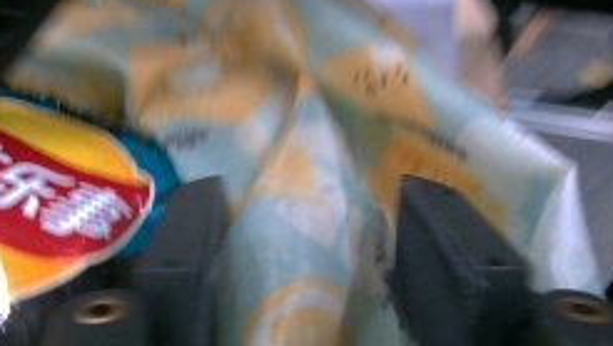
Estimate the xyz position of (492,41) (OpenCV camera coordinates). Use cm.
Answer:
(9.2, -6.6, 28.2)

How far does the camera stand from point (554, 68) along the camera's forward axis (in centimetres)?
136.7

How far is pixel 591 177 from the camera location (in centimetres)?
117.4

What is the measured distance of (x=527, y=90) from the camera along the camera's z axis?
51.53 inches

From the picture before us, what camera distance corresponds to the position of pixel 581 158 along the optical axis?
120.2cm

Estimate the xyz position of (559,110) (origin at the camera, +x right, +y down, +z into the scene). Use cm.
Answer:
(56.8, -14.0, 127.9)

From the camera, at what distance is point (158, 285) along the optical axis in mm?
69

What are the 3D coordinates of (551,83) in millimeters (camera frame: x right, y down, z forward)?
(575, -211, 1333)

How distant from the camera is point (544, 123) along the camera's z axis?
4.109 feet

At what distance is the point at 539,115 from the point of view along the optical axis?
4.138ft

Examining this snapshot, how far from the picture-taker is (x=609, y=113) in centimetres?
129.2

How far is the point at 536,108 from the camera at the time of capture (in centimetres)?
127.5
